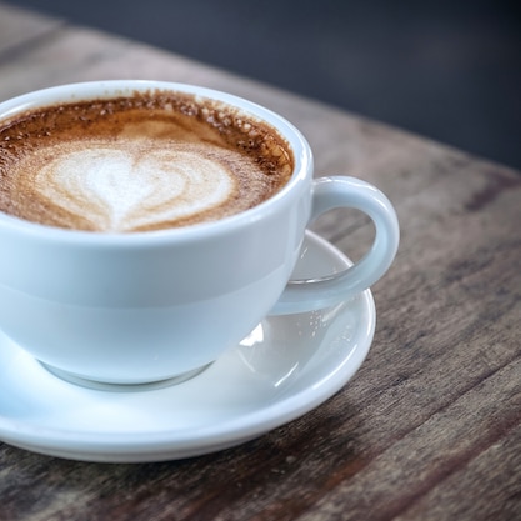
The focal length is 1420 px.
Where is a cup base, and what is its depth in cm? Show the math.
Location: (121, 386)
Endpoints: (38, 362), (208, 366)
Span in pixels = √((208 - 38)² + (366 - 362)²) = 170 px
Physical span ≈ 5.0 cm
Depth = focal length × physical span / span in pixels = 1420 × 5.0 / 170 = 41.8 cm
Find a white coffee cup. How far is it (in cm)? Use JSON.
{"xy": [151, 269], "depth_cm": 37.9}
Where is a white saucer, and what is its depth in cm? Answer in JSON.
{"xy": [99, 416], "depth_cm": 40.7}
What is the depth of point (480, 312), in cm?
46.2
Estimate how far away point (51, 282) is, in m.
0.386
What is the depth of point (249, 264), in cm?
39.1
